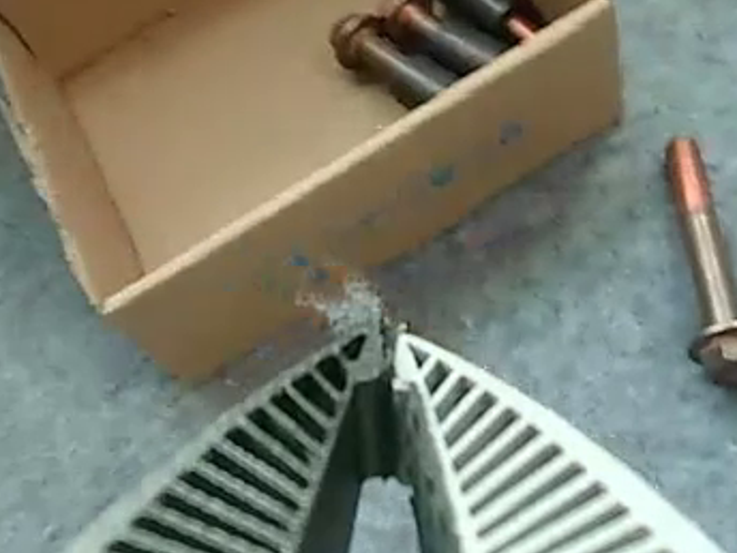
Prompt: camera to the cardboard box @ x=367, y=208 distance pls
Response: Close to 26.1 cm.

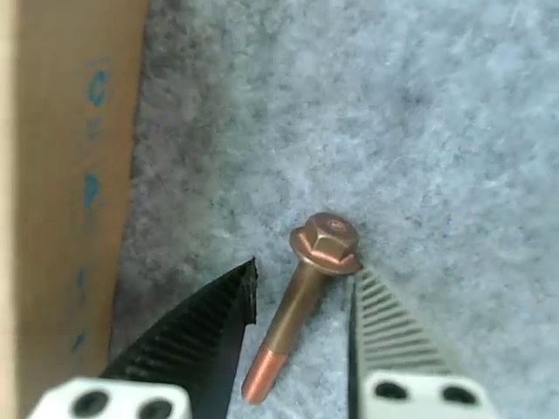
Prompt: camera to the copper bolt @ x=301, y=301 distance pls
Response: Close to 11.9 cm.

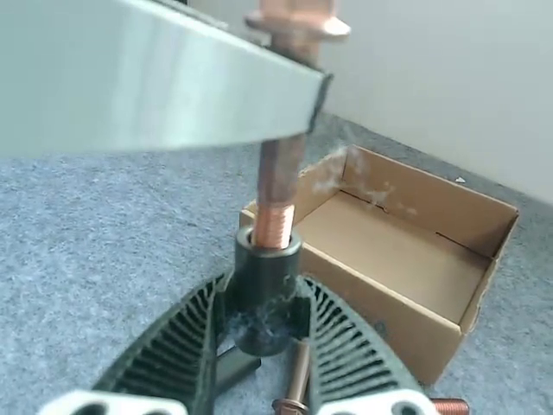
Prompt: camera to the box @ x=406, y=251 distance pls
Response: Close to 32.6 cm.

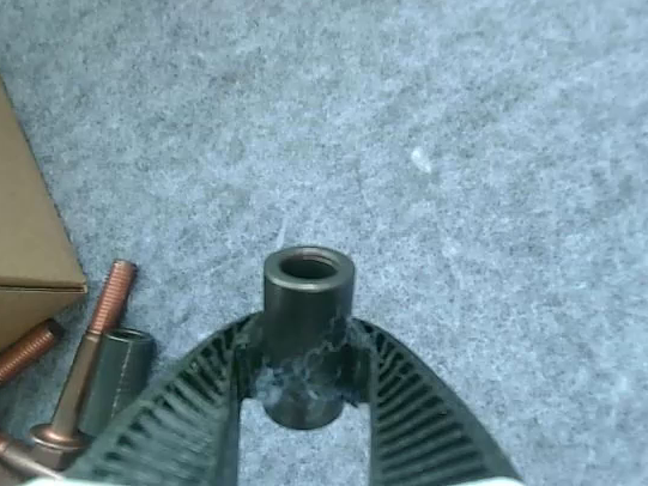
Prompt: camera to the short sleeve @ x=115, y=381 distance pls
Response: Close to 18.8 cm.

